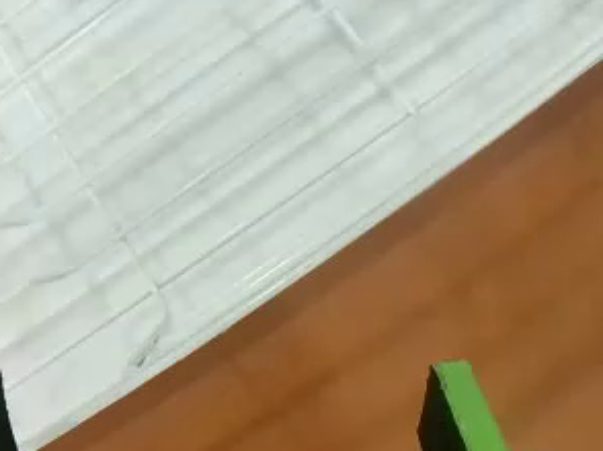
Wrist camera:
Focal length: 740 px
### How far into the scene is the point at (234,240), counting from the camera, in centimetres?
29.4 cm

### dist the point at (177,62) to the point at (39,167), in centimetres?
7.2 cm

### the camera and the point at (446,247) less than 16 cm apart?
no

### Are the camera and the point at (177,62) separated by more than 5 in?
yes

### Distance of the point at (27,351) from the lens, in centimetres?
29.3 cm

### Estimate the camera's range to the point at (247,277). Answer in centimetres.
29.3 cm

